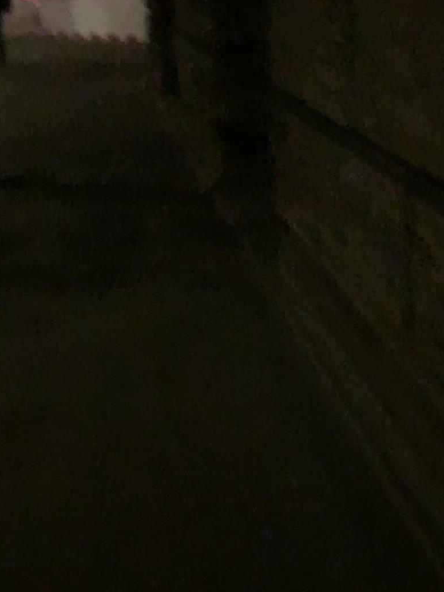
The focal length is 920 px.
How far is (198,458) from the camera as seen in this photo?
2579 mm

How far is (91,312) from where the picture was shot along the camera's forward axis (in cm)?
370

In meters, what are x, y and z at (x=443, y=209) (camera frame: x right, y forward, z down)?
(0.46, 1.90, -0.18)

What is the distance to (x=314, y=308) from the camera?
318 centimetres

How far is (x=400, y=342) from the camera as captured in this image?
7.54ft

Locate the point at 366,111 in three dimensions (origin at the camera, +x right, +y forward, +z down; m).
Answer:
(0.37, 2.34, -0.47)

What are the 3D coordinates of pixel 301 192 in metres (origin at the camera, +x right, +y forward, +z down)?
(0.28, 3.16, -0.36)

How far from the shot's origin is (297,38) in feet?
9.80

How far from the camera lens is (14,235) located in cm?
487

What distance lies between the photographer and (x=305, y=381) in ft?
9.80

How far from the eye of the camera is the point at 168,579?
2111 mm

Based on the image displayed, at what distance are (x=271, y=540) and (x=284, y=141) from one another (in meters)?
1.62

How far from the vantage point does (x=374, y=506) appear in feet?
7.63
